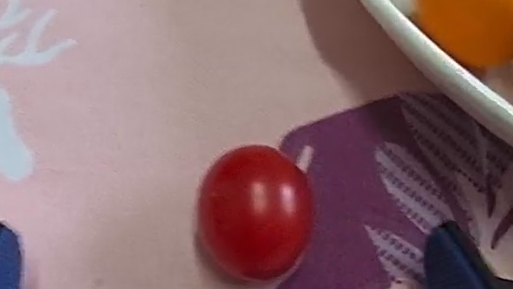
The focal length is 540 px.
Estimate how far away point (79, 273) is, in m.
0.130
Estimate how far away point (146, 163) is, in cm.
15.1
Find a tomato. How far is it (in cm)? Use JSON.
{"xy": [256, 213], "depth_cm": 11.5}
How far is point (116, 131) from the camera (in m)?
0.158
